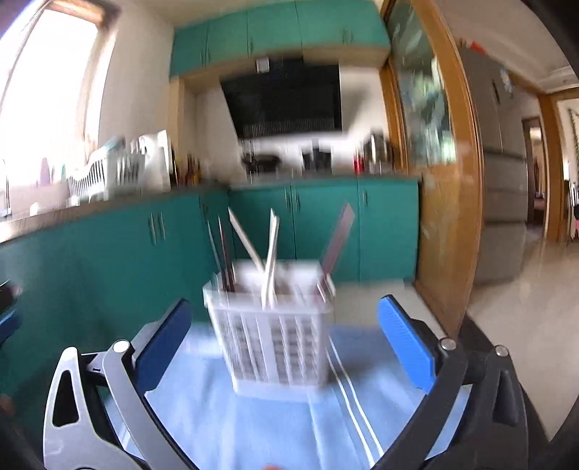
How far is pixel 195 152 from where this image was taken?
5.930ft

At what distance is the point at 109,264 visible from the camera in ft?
1.670

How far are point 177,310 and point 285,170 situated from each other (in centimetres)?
182.1

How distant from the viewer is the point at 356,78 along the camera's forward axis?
1551 millimetres

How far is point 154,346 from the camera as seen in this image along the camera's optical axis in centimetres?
6.7

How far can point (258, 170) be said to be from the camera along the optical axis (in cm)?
153.7

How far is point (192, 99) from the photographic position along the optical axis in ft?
5.628

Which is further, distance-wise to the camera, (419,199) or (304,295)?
(419,199)

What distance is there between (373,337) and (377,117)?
6.127 feet

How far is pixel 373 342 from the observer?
0.310m

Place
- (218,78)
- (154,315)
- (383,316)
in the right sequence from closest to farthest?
(383,316)
(154,315)
(218,78)

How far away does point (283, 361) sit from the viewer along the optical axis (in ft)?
0.742

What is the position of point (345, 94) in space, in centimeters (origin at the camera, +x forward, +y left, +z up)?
(160.8, -51.1, 121.6)

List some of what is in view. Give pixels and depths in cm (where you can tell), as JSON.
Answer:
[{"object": "white perforated utensil holder", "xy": [274, 336], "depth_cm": 21.8}, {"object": "blue cloth", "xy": [253, 426]}]

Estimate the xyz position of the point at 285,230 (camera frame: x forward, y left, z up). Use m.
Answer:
(1.435, 0.002, 0.031)

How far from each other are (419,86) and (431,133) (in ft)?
1.101

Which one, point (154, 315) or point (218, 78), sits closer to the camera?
point (154, 315)

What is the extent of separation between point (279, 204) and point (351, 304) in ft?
2.565
